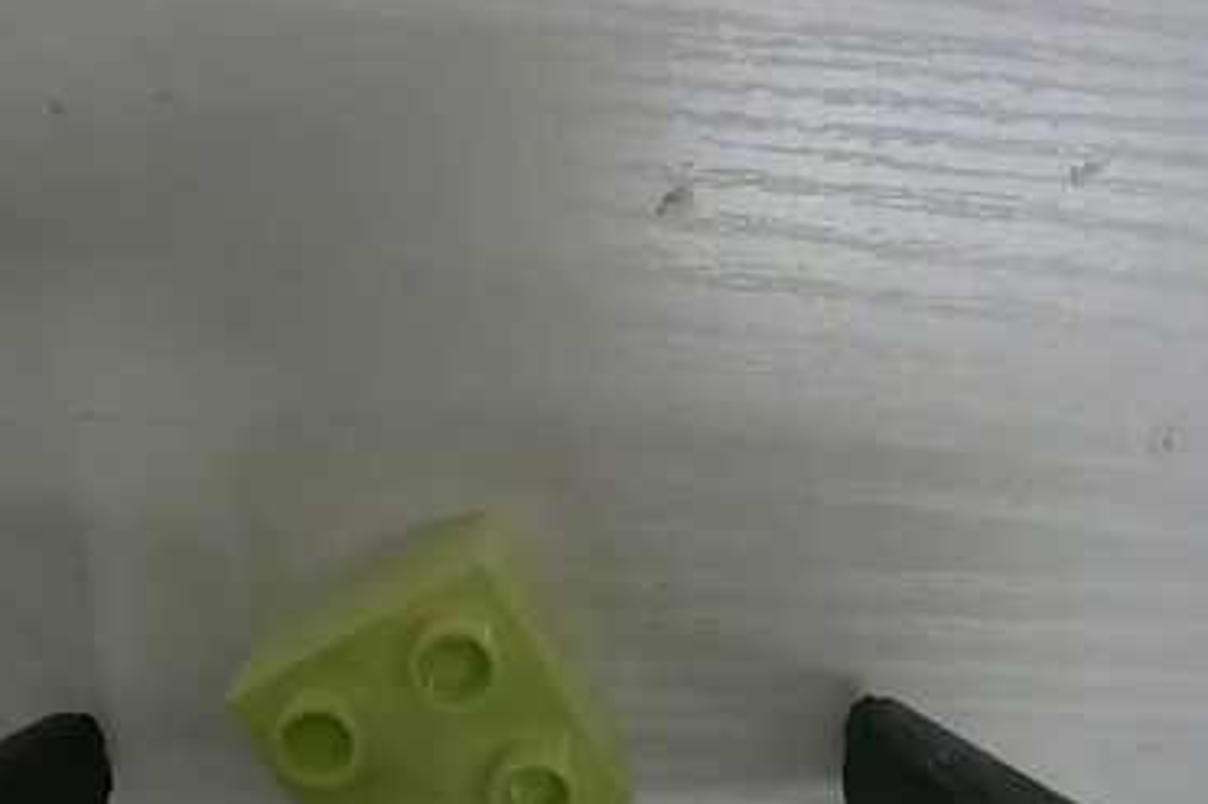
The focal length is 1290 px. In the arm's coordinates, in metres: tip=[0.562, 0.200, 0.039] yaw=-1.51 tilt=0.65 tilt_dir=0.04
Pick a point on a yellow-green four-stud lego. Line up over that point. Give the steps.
Yellow-green four-stud lego: at (431, 717)
Where the gripper would land: (472, 732)
Error right in the image: about -0.004 m
Error up in the image: about 0.008 m
Image right, in the arm's axes = (cos(yaw), sin(yaw)) = (cos(-1.51), sin(-1.51)) = (0.061, -0.998)
Image up, in the arm's axes = (-sin(yaw), cos(yaw)) = (0.998, 0.061)
Move = error right * image right + error up * image up = -0.004 * (0.061, -0.998) + 0.008 * (0.998, 0.061) = (0.008, 0.004) m
Target = tip + move = (0.562, 0.200) + (0.008, 0.004) = (0.570, 0.204) m
Distance to move = sqrt(0.008^2 + 0.004^2) = 0.009 m
Already lined up (within 0.02 m)? 0.009 < 0.02, so yes
